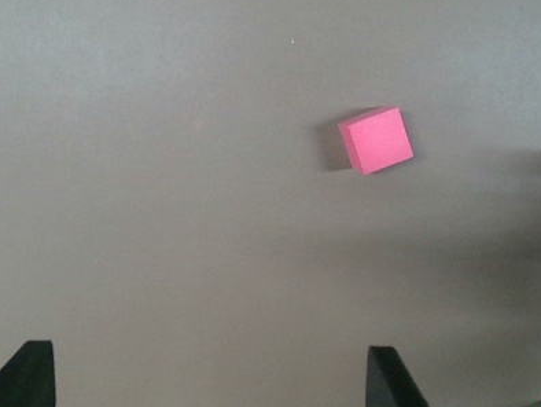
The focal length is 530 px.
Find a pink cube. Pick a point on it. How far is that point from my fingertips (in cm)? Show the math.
Where the fingertips would meet: at (211, 375), depth ≈ 16.4 cm
Pink cube: at (375, 136), depth ≈ 59.3 cm
Forward = object depth − fingertip depth = 59.3 − 16.4 = 42.9 cm
Right of the fingertips ≈ 15.6 cm
Down from the fingertips ≈ -10.3 cm
Distance = √(forward² + right² + down²) = √(42.9² + 15.6² + (-10.3)²) = 46.8 cm
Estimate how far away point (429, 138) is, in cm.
65.4
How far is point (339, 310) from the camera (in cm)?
68.3
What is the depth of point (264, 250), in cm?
67.1
